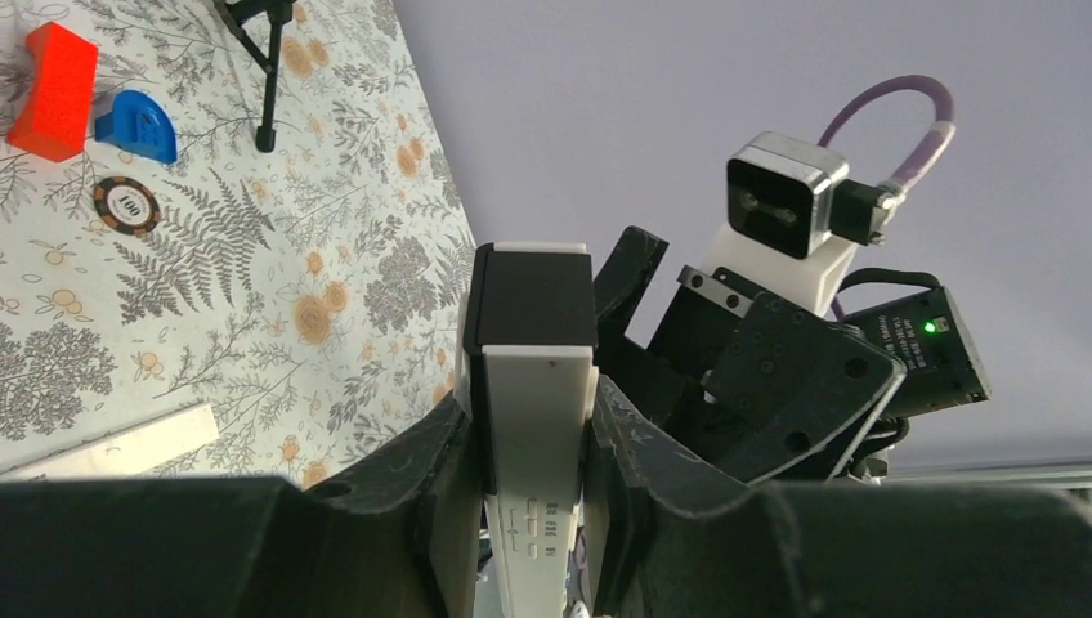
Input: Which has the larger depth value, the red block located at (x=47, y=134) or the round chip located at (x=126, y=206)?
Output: The round chip.
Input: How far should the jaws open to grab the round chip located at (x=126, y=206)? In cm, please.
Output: 3.6 centimeters.
